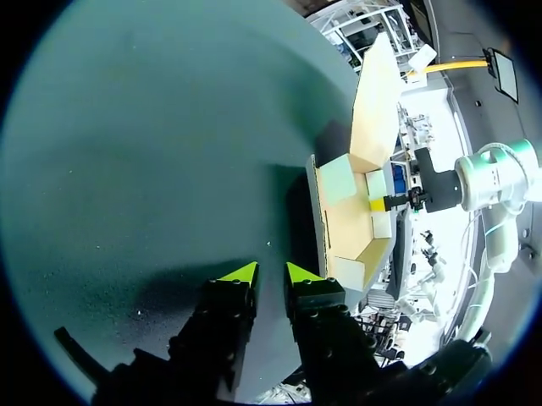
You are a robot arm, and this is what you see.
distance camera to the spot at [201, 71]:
102 mm
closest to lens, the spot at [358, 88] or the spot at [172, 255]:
the spot at [172, 255]
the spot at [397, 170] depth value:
3533 mm
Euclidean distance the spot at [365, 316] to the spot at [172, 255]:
3937 mm
